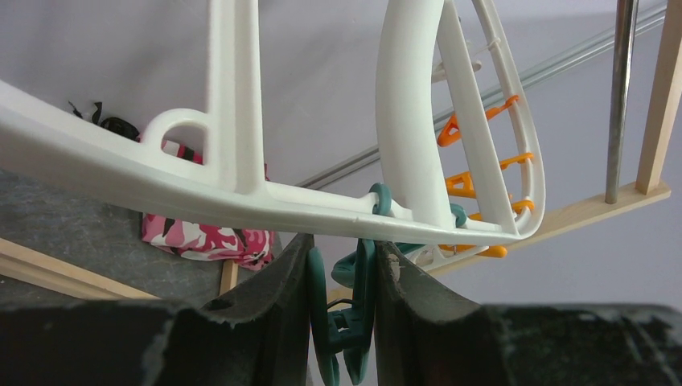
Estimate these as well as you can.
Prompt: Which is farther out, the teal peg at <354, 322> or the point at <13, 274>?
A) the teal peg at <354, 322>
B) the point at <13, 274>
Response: B) the point at <13, 274>

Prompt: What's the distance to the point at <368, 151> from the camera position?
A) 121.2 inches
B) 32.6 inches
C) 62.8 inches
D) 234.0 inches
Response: B) 32.6 inches

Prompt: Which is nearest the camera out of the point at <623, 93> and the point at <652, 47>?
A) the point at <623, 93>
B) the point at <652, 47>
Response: A) the point at <623, 93>

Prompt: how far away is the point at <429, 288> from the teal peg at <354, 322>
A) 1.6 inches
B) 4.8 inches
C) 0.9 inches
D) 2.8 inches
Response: A) 1.6 inches

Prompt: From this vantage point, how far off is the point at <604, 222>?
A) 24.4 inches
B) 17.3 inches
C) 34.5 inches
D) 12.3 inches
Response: A) 24.4 inches

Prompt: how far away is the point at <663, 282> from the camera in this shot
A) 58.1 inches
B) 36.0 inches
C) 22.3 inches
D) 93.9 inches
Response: C) 22.3 inches

